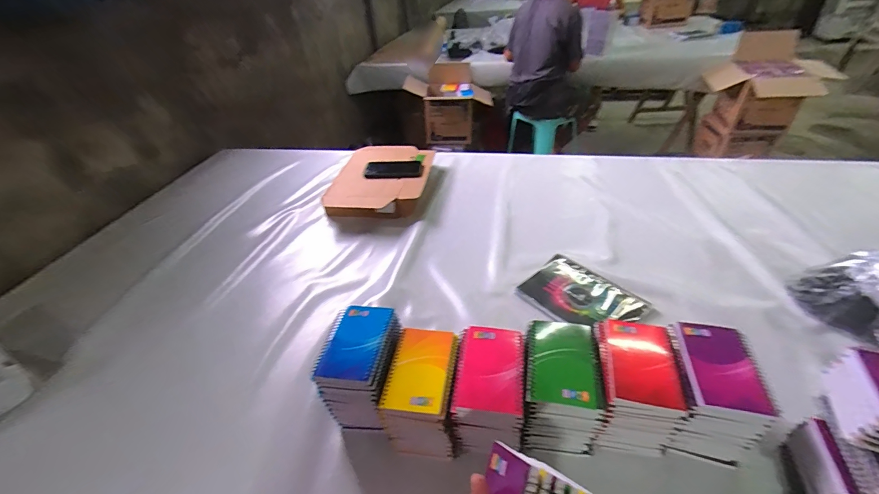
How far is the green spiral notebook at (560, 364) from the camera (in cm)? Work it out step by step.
Endpoints: (564, 322), (564, 405)
Actual size ≈ 11.4 cm
Size in the image = 405 − 322 = 83 px
Focal length ≈ 370 px
Depth = focal length × actual size / size in the image = 370 × 11.4 / 83 = 50.8 cm
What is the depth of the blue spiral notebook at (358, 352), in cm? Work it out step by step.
Endpoints: (366, 306), (340, 387)
Actual size ≈ 12.8 cm
Size in the image = √((366 − 340)² + (387 − 306)²) = 85 px
Depth = focal length × actual size / size in the image = 370 × 12.8 / 85 = 55.7 cm
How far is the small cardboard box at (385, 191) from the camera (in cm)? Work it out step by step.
Endpoints: (327, 188), (425, 188)
Actual size ≈ 30.2 cm
Size in the image = 425 − 327 = 98 px
Depth = focal length × actual size / size in the image = 370 × 30.2 / 98 = 114.0 cm
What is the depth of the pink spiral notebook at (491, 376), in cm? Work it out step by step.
Endpoints: (488, 327), (488, 412)
Actual size ≈ 11.9 cm
Size in the image = 412 − 327 = 85 px
Depth = focal length × actual size / size in the image = 370 × 11.9 / 85 = 51.8 cm
